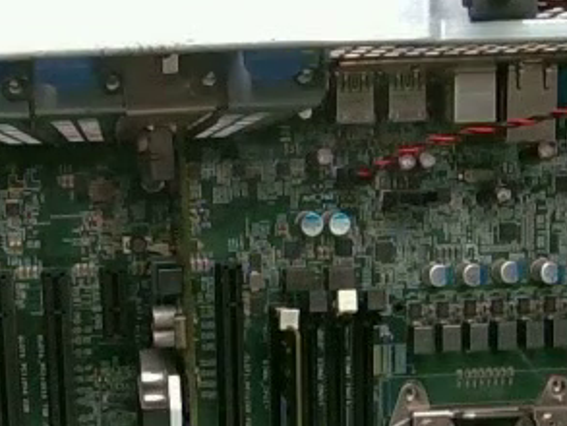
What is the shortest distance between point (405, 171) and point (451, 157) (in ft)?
0.062

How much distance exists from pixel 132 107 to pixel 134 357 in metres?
0.134

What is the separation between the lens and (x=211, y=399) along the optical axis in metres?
0.274

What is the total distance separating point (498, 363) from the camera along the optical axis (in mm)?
298

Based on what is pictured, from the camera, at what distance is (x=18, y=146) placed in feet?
0.851

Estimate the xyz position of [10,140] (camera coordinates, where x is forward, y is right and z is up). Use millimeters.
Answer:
(227, -84, 23)

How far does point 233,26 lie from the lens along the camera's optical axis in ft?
0.405

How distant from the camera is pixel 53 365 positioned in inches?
10.31

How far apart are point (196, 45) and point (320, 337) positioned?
17.5 cm

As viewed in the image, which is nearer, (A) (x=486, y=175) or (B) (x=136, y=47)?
(B) (x=136, y=47)

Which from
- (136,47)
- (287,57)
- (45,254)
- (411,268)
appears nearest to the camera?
(136,47)

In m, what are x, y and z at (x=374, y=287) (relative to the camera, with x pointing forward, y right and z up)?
(0.287, 0.032, -0.028)

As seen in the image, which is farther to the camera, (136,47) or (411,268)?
(411,268)

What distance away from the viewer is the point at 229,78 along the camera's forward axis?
6.48 inches

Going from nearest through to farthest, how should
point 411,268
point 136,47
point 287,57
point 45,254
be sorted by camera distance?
point 136,47, point 287,57, point 45,254, point 411,268

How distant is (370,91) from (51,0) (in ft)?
0.542

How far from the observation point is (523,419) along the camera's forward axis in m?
0.299

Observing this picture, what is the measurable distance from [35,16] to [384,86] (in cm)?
17.1

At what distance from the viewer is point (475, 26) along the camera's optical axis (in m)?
0.133

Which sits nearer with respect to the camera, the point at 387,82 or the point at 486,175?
the point at 387,82

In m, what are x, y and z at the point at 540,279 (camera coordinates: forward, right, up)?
(0.294, 0.092, -0.025)

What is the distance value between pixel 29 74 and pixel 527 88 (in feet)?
0.562

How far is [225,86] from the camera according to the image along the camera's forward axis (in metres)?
0.165
